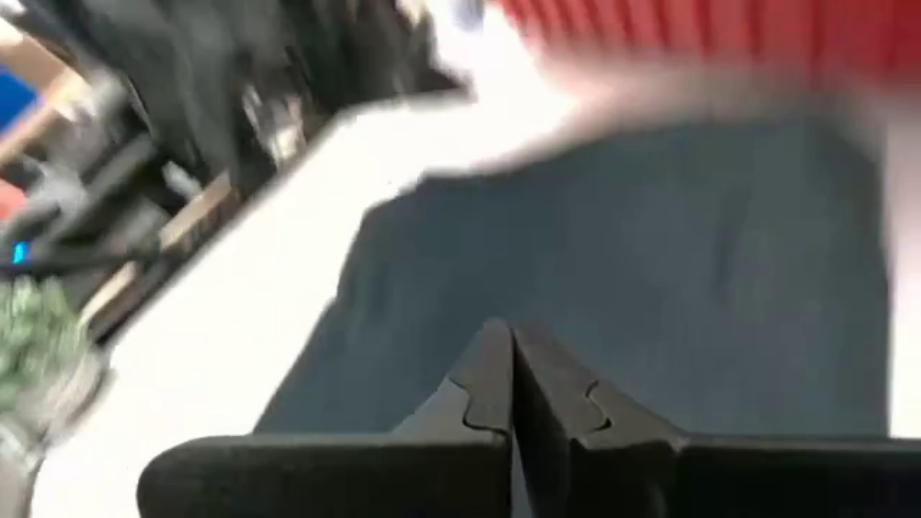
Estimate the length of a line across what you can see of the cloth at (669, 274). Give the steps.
Actual size ≈ 38.4 cm
Endpoints: (341, 273), (885, 276)
Size in the image = √((885 − 341)² + (276 − 273)²) = 544 px
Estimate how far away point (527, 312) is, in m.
0.31
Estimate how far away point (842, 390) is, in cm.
19.4
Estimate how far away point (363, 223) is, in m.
0.48
